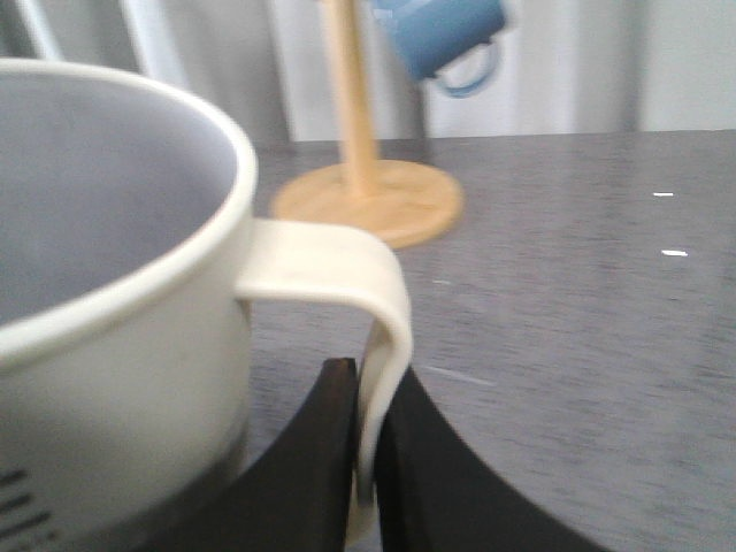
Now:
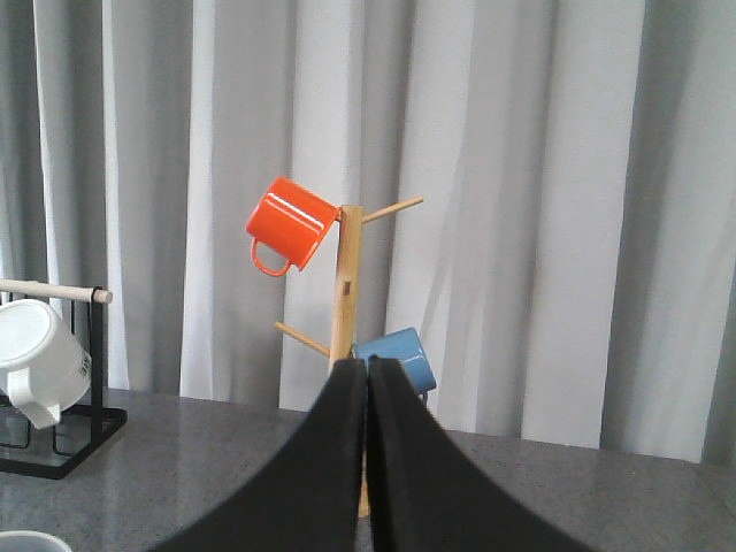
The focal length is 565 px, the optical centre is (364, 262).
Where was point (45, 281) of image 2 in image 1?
out of view
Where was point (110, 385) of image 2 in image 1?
hidden
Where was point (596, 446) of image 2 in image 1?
out of view
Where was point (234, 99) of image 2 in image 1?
out of view
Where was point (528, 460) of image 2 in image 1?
[658, 153]
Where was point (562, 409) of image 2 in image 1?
[709, 77]
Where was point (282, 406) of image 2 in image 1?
[298, 138]
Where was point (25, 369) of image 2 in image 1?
out of view
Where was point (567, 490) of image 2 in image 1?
[728, 179]
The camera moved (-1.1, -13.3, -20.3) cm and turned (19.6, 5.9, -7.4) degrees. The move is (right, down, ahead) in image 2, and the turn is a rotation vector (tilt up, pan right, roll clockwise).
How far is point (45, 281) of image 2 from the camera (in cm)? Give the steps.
Match in image 1: out of view, so can't triangulate
Estimated depth ≈ 76.6 cm
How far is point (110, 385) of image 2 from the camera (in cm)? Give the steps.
Match in image 1: hidden, so can't triangulate
Estimated depth ≈ 78.5 cm
